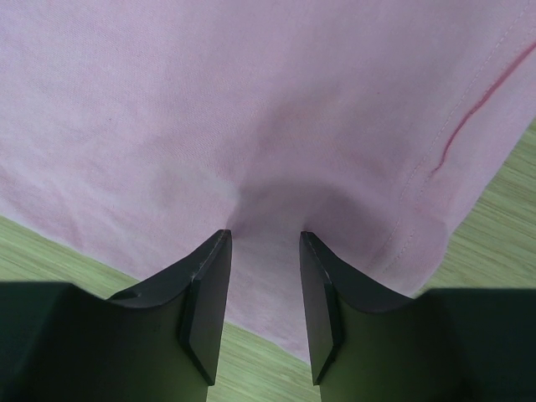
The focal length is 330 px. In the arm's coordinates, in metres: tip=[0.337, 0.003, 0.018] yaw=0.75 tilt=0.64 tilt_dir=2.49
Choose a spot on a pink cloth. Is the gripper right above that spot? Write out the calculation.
Pink cloth: pixel (164, 123)
Spot straight below the gripper: (265, 234)
Error right in the image ≈ -0.046 m
Error up in the image ≈ 0.051 m
Image right, in the arm's axes = (cos(yaw), sin(yaw)) = (cos(0.75), sin(0.75)) = (0.732, 0.682)
Image up, in the arm's axes = (-sin(yaw), cos(yaw)) = (-0.682, 0.732)
Move = error right × image right + error up × image up = -0.046 × (0.732, 0.682) + 0.051 × (-0.682, 0.732) = (-0.068, 0.006) m
New position = tip + move = (0.337, 0.003) + (-0.068, 0.006) = (0.269, 0.009) m
Distance to move = √((-0.068)² + 0.006²) = 0.068 m
Lined up (within 0.02 m)? 0.068 ≥ 0.02, so no
